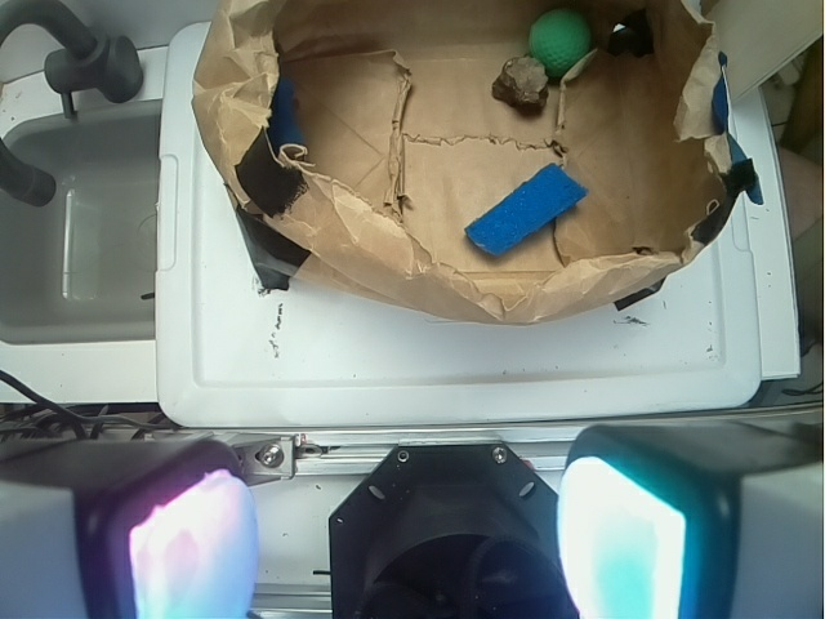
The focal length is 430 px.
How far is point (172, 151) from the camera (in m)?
0.302
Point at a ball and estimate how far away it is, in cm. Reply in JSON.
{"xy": [560, 40], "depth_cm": 26.3}
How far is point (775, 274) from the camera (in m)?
0.277
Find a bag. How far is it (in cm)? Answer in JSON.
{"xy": [426, 277], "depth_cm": 16.4}
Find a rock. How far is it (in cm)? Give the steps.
Position in the image: (522, 81)
Edge pixels: (498, 76), (545, 87)
Size in the image = √((545 − 498)² + (87 − 76)²) = 48 px
Actual size ≈ 3.2 cm
Depth = focal length × actual size ÷ size in the image = 430 × 3.2 ÷ 48 = 28.7 cm
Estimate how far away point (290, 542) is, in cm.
27.6
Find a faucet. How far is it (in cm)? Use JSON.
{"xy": [65, 52], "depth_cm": 27.4}
